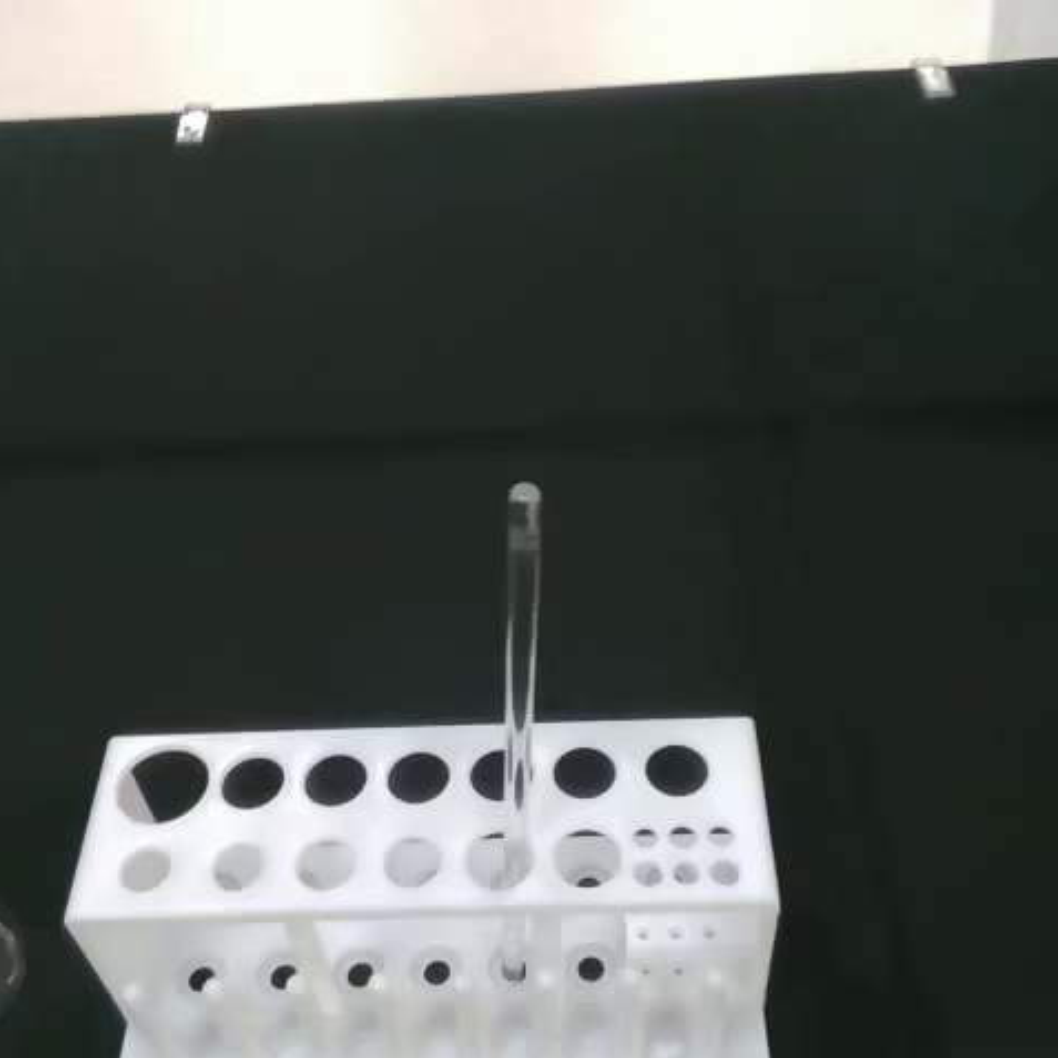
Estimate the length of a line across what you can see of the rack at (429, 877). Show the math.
Actual size ≈ 22.5 cm
Opposite edges: (72, 891), (775, 891)
Size in pixels = 775 − 72 = 703 px
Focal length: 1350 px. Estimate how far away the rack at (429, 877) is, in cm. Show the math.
Depth = focal length × actual size ÷ size in pixels = 1350 × 22.5 ÷ 703 = 43.2 cm
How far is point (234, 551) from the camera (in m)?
0.66
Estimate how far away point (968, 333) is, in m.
0.74
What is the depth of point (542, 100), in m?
0.92
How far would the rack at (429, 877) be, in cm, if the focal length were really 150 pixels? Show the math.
Depth = focal length × actual size ÷ size in pixels = 150 × 22.5 ÷ 703 = 4.8 cm
